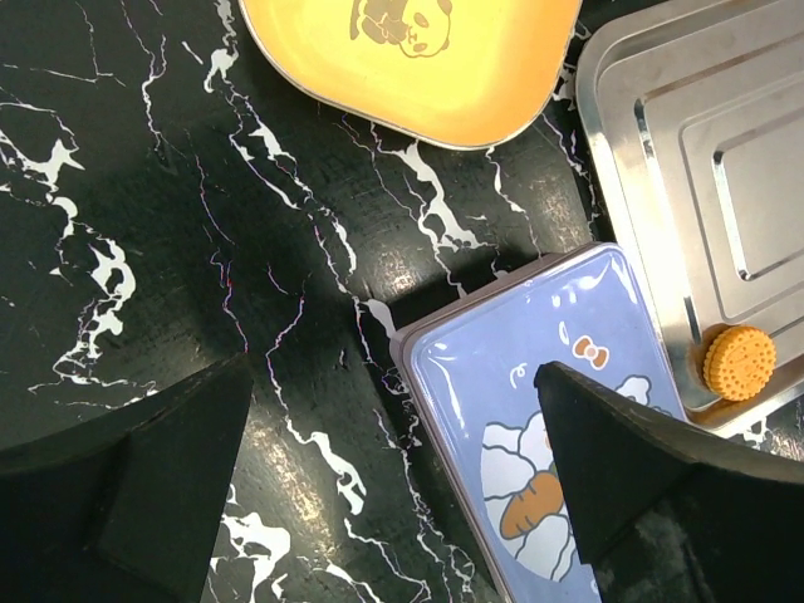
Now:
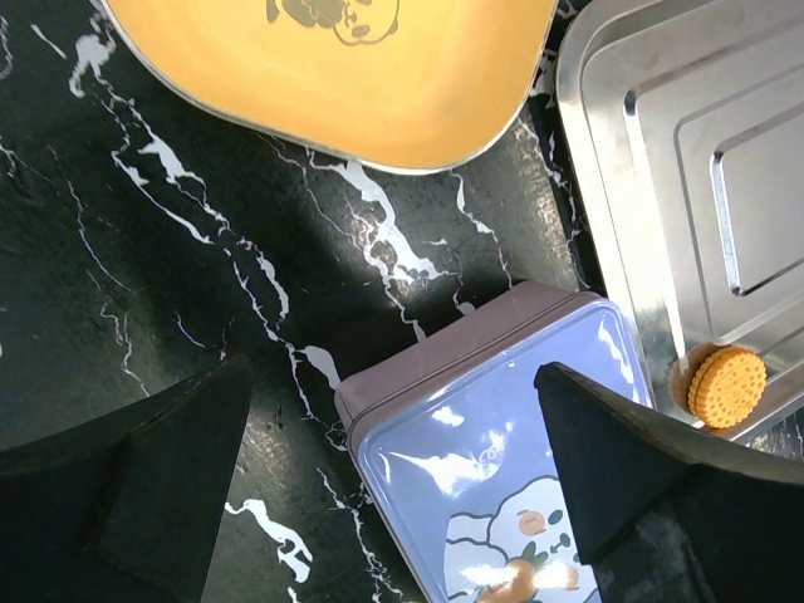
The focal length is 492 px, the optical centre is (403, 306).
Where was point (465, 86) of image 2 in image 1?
[502, 88]
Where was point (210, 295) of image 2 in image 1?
[295, 251]
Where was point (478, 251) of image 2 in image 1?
[512, 227]
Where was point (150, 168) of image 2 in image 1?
[256, 148]
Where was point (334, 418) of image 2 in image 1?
[389, 365]
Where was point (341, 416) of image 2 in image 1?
[395, 362]
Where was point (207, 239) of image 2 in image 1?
[295, 205]
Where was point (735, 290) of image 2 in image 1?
[742, 274]
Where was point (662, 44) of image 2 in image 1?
[665, 61]
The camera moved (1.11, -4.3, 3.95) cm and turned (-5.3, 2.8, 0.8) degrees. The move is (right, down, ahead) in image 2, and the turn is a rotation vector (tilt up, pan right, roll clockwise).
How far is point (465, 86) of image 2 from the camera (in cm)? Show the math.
Match in image 1: (502, 88)
Lens distortion: small
With the camera's turn undone = (502, 88) rotated by (5.3, -2.8, -0.8) degrees = (478, 32)
Disparity in y = 32 − 86 = -54 px
Pixels from centre = 32 − 306 = -274 px
Depth = (focal length × move down − pixels from centre × move ahead) / disparity = (492 × (-4.3) − (-274) × 3.95) / (-54) = (-2115.6 − (-1082.3)) / (-54) = -1033.3 / (-54) = 19.1 cm
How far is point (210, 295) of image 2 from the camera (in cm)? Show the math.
Match in image 1: (295, 251)
Lens distortion: small
With the camera's turn undone = (295, 251) rotated by (5.3, -2.8, -0.8) degrees = (267, 205)
Disparity in y = 205 − 295 = -90 px
Pixels from centre = 205 − 306 = -101 px
Depth = (focal length × move down − pixels from centre × move ahead) / disparity = (492 × (-4.3) − (-101) × 3.95) / (-90) = (-2115.6 − (-398.95)) / (-90) = -1716.65 / (-90) = 19.1 cm
